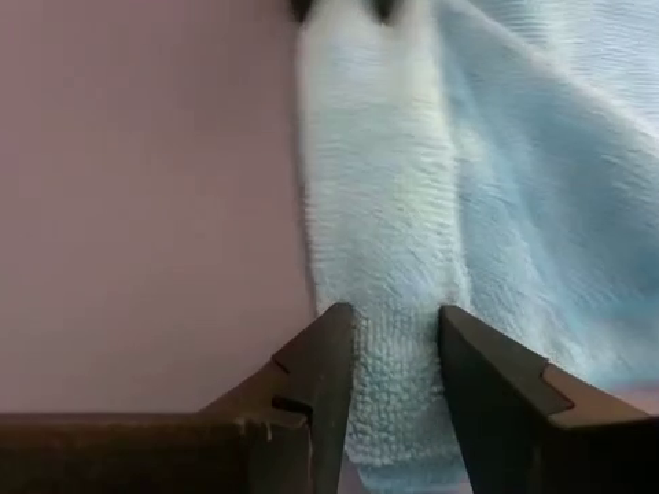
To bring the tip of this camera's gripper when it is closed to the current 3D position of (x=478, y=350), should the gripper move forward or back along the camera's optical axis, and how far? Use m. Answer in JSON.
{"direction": "back", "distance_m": 0.031}

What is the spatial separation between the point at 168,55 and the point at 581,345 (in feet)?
0.464

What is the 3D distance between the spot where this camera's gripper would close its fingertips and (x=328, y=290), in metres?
0.018

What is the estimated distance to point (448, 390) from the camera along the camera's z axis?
94 mm

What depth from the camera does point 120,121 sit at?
0.411ft

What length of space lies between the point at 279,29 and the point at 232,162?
5.0 cm

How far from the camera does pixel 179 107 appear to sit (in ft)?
0.424

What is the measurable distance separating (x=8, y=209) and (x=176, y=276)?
0.146 ft

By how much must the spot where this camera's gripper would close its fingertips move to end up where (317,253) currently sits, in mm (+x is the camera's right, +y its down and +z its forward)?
(-18, -17, 4)

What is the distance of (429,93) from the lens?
12.1 cm

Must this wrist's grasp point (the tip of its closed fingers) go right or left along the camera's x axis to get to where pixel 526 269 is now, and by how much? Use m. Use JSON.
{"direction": "right", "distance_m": 0.036}

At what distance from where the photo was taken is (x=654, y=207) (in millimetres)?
113

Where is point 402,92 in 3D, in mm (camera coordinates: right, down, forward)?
(20, -42, 120)

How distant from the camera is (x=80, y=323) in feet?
0.355

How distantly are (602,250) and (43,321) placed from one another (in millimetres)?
143

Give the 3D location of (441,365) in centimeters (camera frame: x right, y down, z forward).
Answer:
(2.5, 2.6, 9.8)

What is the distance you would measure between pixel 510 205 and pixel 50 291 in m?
0.119

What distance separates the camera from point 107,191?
119 mm

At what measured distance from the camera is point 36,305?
0.108 metres

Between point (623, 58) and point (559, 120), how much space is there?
0.046m

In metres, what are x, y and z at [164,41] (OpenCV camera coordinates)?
(-0.049, -0.061, 0.135)

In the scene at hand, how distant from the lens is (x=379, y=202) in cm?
11.1
